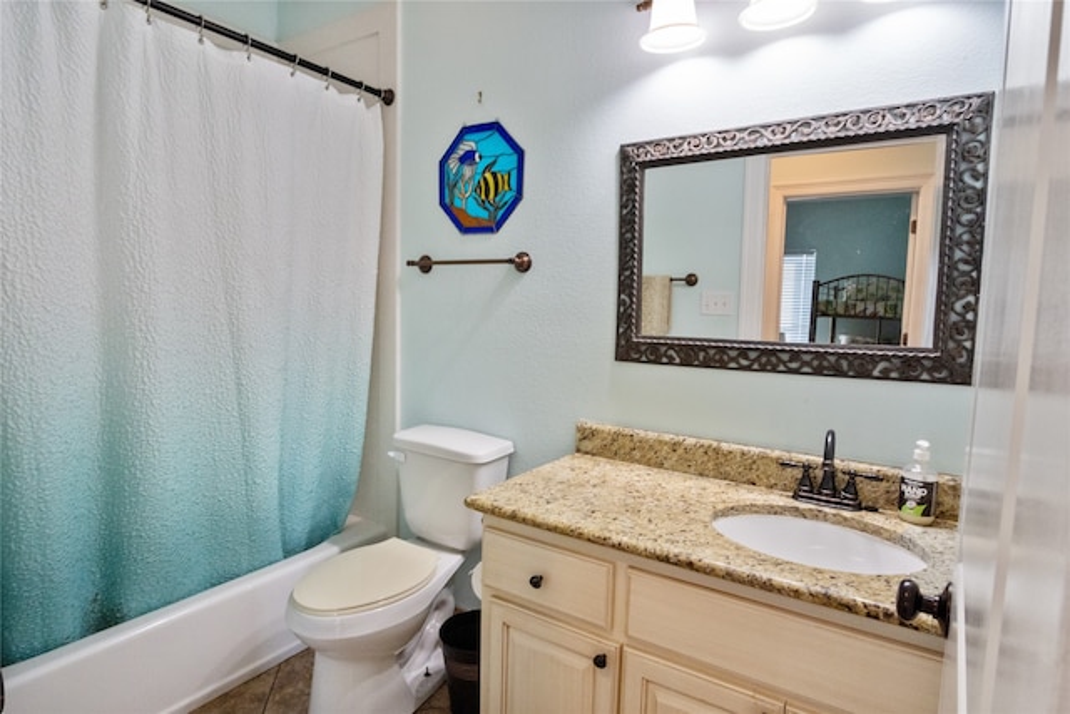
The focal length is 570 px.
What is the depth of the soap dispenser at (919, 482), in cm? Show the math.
Edges: (923, 439), (914, 524)
True size ≈ 18.6 cm
Apparent size = √((923 - 914)² + (524 - 439)²) = 85 px
Distance from the camera = focal length × true size / apparent size = 570 × 18.6 / 85 = 124.7 cm
